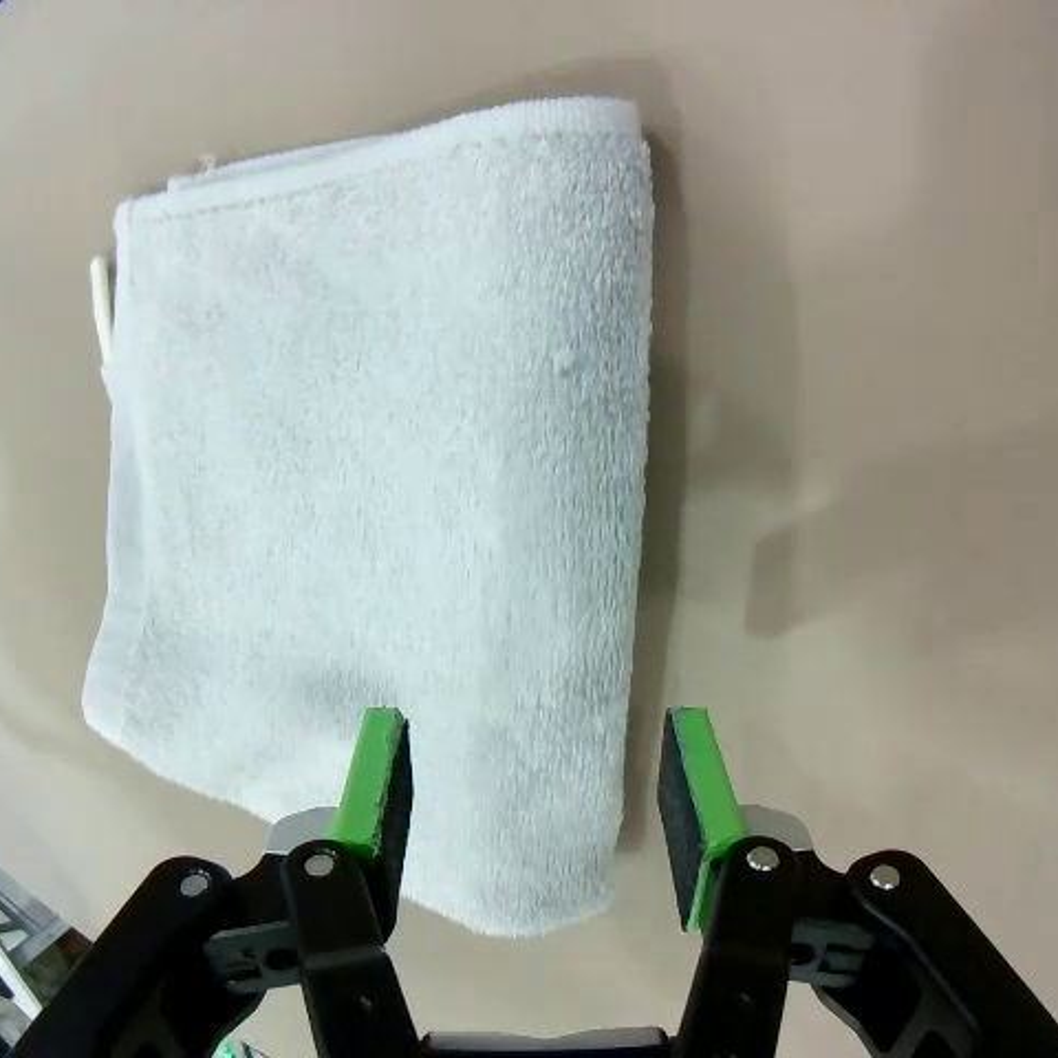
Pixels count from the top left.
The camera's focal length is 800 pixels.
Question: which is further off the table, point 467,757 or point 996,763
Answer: point 467,757

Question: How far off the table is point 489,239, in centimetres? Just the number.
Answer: 2.0

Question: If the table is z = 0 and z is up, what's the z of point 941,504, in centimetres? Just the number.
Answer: 0.0

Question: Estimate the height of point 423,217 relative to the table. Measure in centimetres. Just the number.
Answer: 1.5

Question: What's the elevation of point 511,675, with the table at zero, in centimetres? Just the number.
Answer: 2.4

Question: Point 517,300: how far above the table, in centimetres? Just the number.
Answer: 2.2

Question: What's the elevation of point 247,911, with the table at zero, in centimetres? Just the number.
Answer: 11.8

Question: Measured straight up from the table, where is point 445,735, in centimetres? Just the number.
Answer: 2.4

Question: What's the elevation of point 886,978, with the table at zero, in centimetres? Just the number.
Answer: 9.0

